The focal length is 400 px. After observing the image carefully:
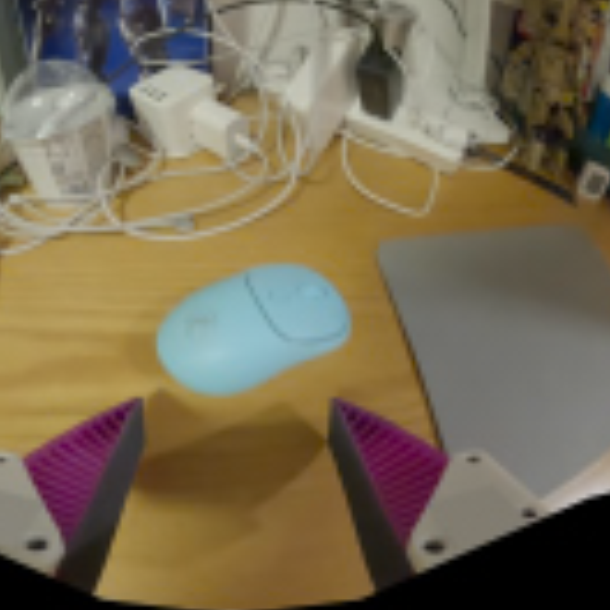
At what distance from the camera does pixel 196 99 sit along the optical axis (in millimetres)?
301

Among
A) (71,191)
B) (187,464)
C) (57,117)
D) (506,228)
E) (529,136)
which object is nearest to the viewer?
(187,464)

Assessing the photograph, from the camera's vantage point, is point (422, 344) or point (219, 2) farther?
point (219, 2)

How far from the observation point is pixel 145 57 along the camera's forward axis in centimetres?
30.4

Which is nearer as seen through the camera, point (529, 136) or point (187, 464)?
point (187, 464)

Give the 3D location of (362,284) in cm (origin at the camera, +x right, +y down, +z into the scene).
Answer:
(4.0, -1.3, 27.4)

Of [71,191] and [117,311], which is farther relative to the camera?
[71,191]

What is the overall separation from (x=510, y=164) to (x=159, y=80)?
38.0 cm

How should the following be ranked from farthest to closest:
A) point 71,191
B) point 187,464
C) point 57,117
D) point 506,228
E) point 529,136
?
point 529,136
point 506,228
point 71,191
point 57,117
point 187,464

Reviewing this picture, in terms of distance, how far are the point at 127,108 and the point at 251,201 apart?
178 mm

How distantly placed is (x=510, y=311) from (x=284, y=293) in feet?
0.565

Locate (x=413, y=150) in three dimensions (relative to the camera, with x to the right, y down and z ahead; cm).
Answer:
(10.8, -14.1, 35.5)

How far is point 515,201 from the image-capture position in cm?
35.8

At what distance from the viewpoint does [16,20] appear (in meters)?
0.232

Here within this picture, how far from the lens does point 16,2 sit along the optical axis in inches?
8.37

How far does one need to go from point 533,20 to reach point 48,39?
538mm

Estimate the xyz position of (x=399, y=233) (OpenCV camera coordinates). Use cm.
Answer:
(7.5, -5.4, 30.8)

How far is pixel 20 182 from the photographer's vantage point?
27.8 centimetres

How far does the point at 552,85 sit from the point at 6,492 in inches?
21.84

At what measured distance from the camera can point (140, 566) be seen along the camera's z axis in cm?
15.6

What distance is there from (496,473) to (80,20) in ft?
1.388

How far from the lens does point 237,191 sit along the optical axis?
0.313 m

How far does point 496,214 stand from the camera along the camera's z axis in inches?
13.40
